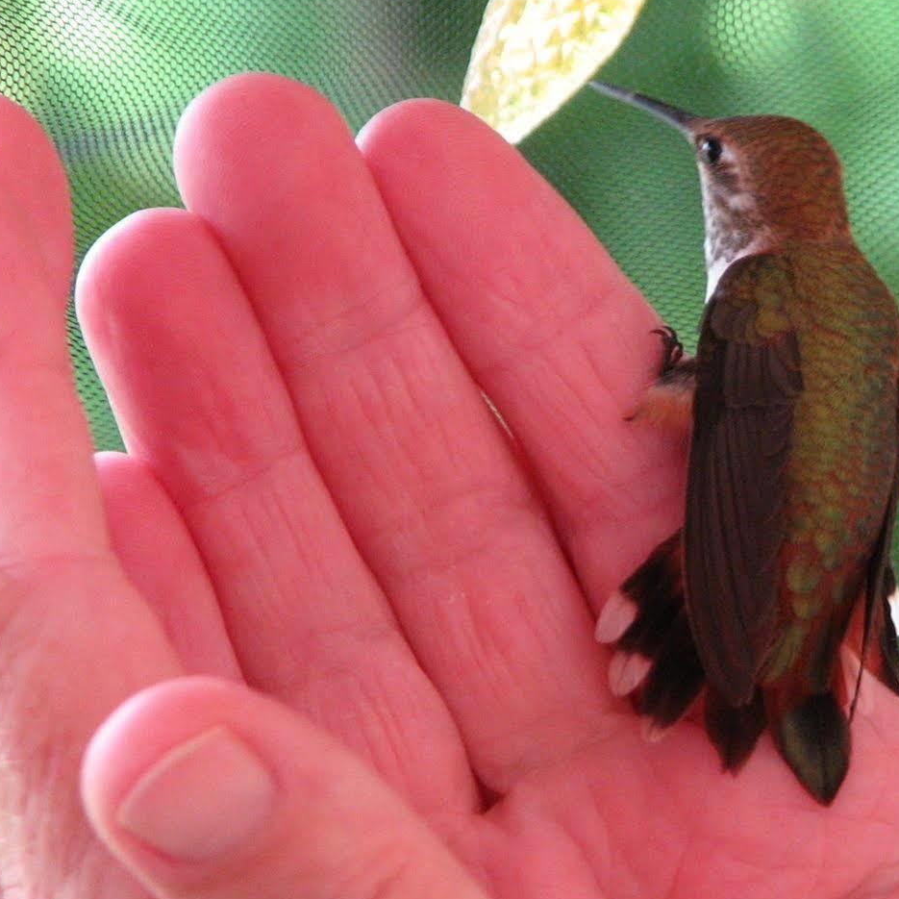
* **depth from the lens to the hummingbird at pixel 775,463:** 25.0 centimeters.
